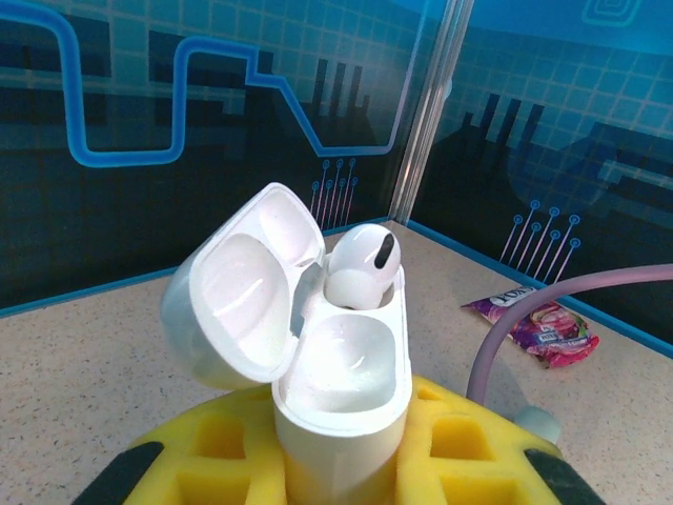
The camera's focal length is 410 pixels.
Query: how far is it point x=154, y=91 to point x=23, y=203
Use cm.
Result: 18.5 cm
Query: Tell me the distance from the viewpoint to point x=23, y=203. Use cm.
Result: 42.5 cm.
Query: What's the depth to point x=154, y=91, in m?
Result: I'd estimate 0.473 m.
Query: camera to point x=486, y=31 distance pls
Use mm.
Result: About 775 mm from the camera.
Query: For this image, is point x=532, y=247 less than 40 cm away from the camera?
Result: No
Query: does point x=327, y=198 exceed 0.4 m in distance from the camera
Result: Yes
